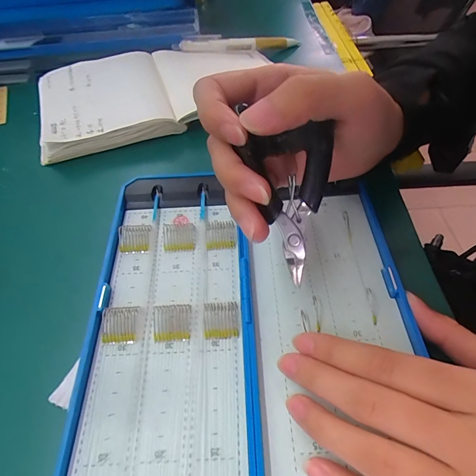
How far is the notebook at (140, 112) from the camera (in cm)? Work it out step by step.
Endpoints: (39, 116), (268, 62)
True size ~ 23.9 cm
Apparent size = sqrt((268 - 39)**2 + (116 - 62)**2) = 235 px
Focal length ~ 330 px
Depth = focal length * true size / apparent size = 330 * 23.9 / 235 = 33.6 cm
